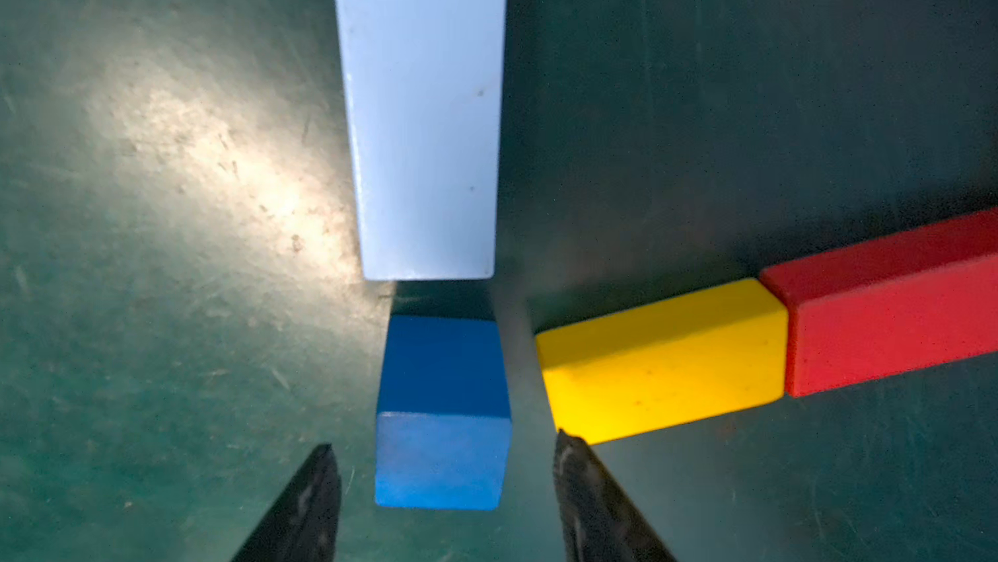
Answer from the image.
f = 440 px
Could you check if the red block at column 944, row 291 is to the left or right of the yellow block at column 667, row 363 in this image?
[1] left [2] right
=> 2
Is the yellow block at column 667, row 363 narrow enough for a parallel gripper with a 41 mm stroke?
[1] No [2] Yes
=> 2
